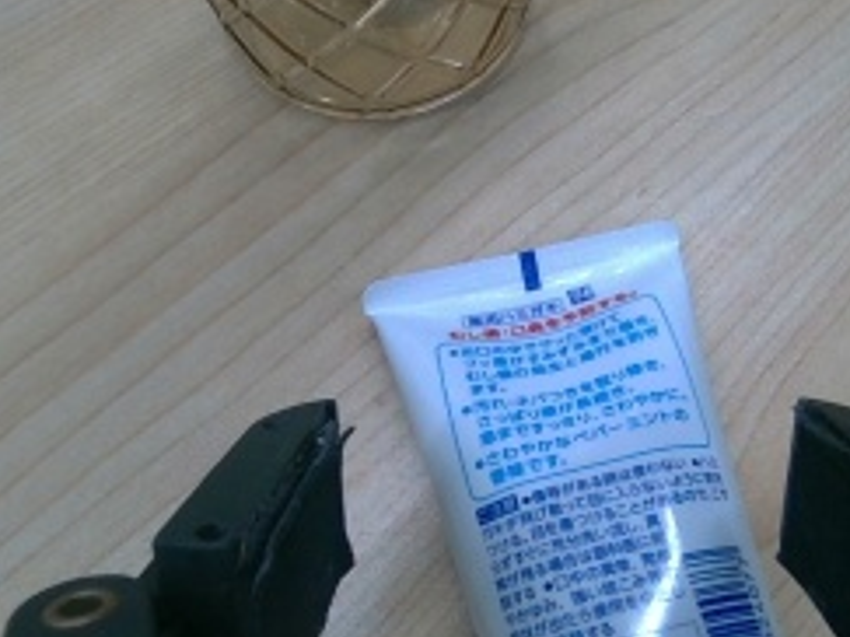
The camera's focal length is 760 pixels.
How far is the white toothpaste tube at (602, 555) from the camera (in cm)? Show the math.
Real span ≈ 4.4 cm
Endpoints: (466, 593), (742, 517)
Apparent span = sqrt((742 - 466)^2 + (593 - 517)^2) = 286 px
Distance = focal length * real span / apparent span = 760 * 4.4 / 286 = 11.7 cm
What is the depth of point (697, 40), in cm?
17.0
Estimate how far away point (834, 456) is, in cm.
8.7
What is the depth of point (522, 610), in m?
0.112
